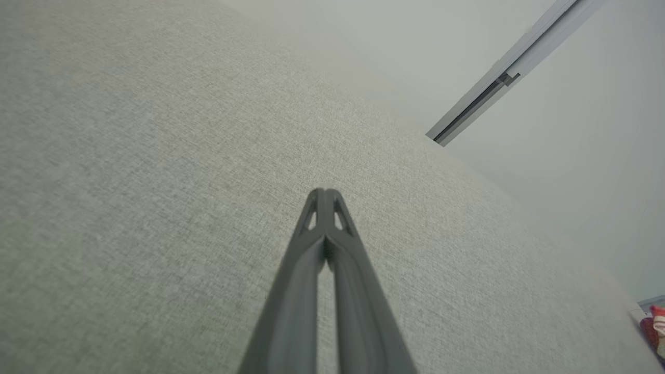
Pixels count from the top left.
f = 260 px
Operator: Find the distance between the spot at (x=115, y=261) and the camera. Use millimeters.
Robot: roughly 112 millimeters
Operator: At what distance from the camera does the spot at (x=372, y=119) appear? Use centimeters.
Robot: roughly 33.8 centimeters
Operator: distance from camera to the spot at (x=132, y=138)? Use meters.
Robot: roughly 0.151 meters
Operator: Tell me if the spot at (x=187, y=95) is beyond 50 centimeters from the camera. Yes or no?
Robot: no
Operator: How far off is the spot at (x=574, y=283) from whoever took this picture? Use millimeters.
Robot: roughly 327 millimeters
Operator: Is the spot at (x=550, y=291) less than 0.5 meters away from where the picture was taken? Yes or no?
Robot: yes
